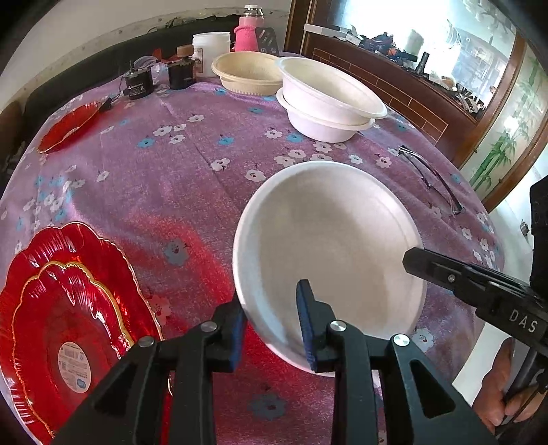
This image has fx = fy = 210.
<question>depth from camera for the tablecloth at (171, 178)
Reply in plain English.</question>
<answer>The distance between the lens and the tablecloth at (171, 178) is 19.2 cm.</answer>
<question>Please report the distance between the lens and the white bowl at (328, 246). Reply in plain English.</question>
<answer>Looking through the camera, the white bowl at (328, 246) is about 15.1 cm away.</answer>
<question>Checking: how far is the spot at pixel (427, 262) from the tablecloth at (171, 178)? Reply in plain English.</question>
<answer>The spot at pixel (427, 262) and the tablecloth at (171, 178) sit about 23.4 cm from each other.</answer>
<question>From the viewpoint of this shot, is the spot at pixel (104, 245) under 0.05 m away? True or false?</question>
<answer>False</answer>
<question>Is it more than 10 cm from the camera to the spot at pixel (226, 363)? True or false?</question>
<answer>False</answer>
